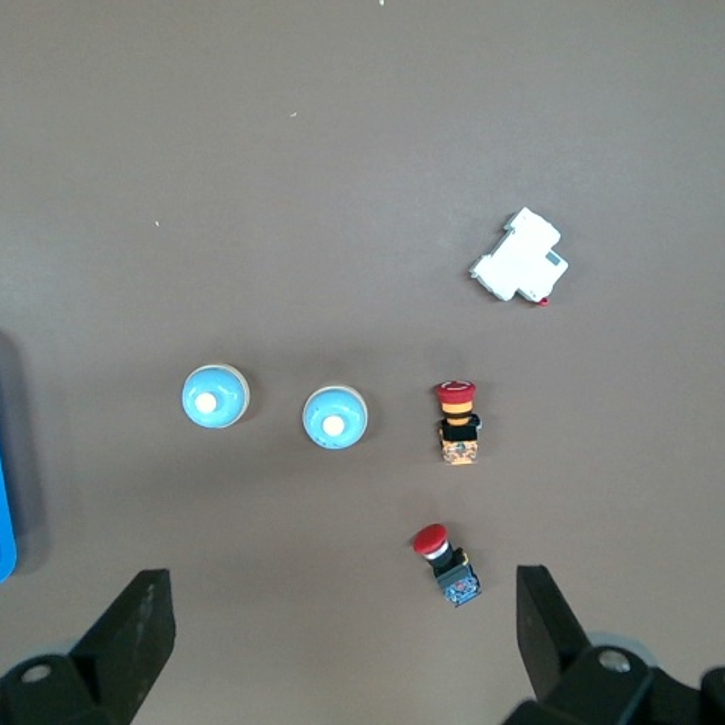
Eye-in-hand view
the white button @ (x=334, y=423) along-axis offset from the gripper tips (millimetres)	384
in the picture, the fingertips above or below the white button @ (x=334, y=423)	below
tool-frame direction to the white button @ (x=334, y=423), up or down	down
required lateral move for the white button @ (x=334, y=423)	left
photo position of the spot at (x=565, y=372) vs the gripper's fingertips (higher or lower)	higher
